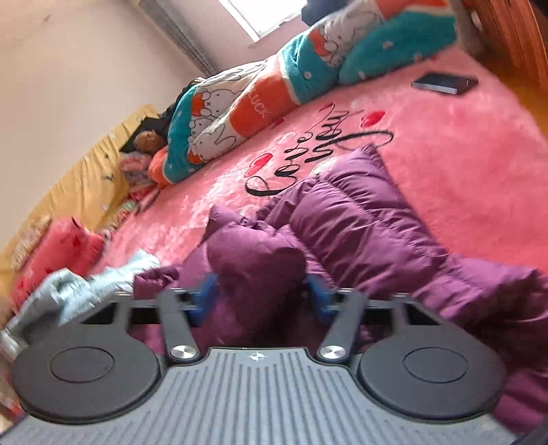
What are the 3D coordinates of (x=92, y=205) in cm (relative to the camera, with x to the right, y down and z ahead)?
(-110.7, -15.3, 128.4)

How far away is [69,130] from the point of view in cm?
121.0

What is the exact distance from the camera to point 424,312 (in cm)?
7.4

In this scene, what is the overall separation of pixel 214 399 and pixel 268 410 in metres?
0.012

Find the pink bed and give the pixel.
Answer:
(462, 164)

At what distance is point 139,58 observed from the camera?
157.5cm

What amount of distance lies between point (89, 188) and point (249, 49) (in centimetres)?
159.4

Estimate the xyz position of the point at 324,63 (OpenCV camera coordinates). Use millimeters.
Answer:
(120, -384, 488)

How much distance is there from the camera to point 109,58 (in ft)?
4.512

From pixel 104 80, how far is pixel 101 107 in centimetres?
26.3

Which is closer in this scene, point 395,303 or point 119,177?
point 395,303

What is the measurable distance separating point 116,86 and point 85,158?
0.667m

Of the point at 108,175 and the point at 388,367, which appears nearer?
the point at 388,367

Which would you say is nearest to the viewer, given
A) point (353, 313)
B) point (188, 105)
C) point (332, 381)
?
point (332, 381)

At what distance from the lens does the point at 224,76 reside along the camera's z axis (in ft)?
2.187

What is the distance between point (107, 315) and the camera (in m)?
0.073

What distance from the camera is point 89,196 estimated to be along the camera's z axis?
50.13 inches

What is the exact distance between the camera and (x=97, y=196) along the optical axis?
131.3cm
